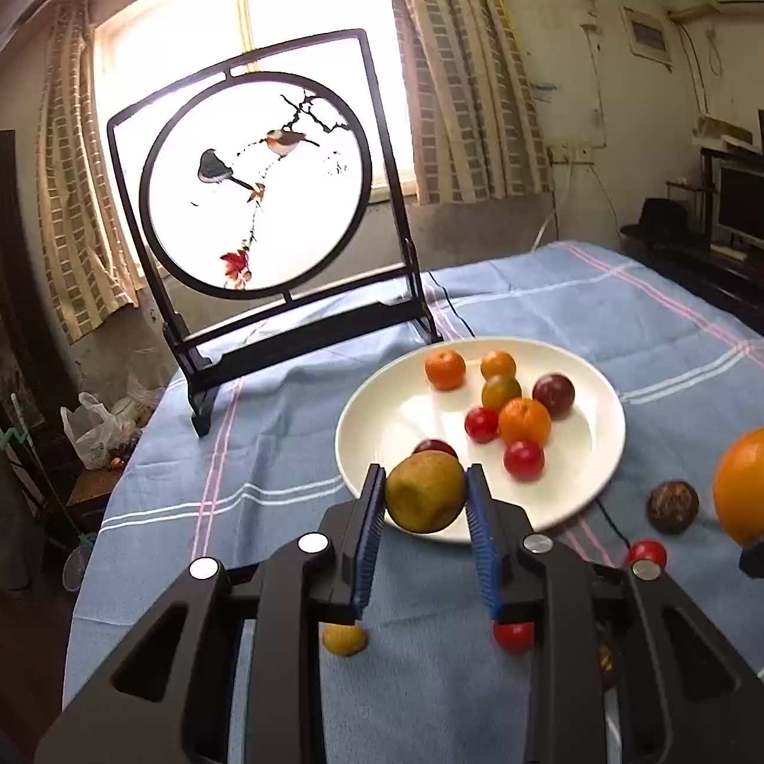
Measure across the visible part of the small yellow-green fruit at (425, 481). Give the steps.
True size: about 2.7 cm
Endpoints: (425, 451), (425, 533)
Size in the image = 533 - 451 = 82 px
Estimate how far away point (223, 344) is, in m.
0.60
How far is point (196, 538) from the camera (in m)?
0.27
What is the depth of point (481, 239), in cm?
115.2
